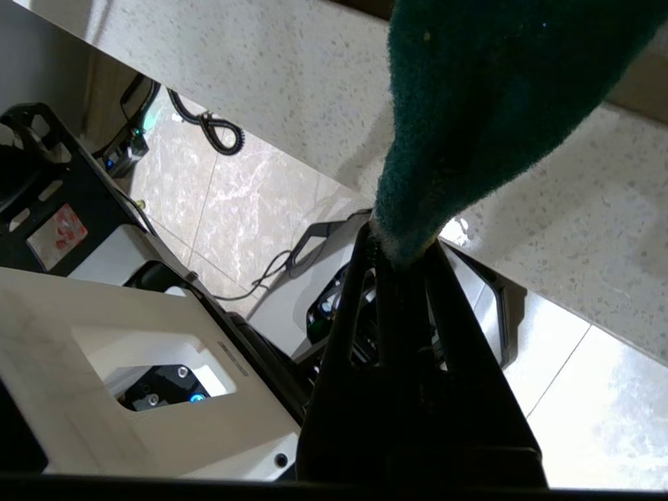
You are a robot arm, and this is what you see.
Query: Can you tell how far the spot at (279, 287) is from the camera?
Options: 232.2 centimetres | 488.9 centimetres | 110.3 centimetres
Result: 110.3 centimetres
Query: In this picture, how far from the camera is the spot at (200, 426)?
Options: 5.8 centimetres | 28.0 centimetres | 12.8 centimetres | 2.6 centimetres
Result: 28.0 centimetres
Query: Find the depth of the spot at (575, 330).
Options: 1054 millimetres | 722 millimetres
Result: 1054 millimetres
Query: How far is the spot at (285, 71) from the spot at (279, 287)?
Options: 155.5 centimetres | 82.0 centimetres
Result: 82.0 centimetres
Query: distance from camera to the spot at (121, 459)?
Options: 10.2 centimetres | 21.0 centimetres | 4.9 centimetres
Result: 21.0 centimetres
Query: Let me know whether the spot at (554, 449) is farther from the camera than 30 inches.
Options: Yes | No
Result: Yes
